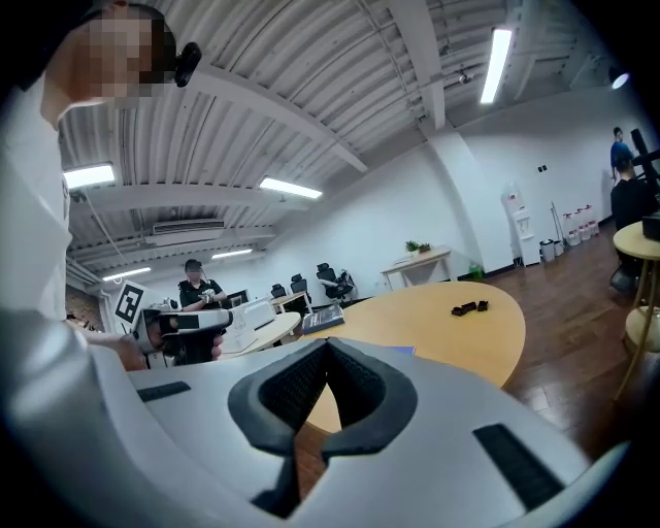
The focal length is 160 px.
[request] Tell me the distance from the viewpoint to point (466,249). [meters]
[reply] about 2.234 meters
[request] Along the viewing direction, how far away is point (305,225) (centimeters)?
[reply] about 421.6 centimeters
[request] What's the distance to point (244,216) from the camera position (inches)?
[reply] about 140.4 inches
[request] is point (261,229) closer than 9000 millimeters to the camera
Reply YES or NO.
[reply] YES
